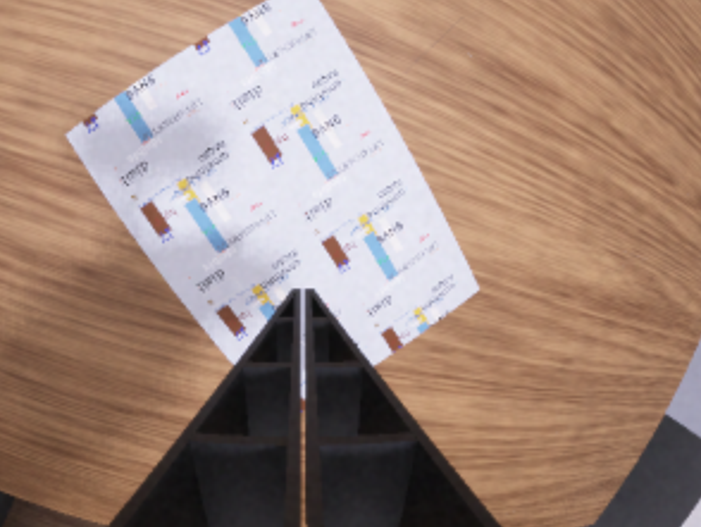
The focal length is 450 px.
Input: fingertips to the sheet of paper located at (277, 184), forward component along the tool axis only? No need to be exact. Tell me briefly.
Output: Roughly 18 centimetres.
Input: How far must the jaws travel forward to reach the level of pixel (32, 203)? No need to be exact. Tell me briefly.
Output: About 15 centimetres, forward only.
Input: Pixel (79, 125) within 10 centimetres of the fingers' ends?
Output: No.
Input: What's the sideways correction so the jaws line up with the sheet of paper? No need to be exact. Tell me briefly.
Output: For the sheet of paper: 2 centimetres to the left.
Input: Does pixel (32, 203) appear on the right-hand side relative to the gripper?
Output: No.
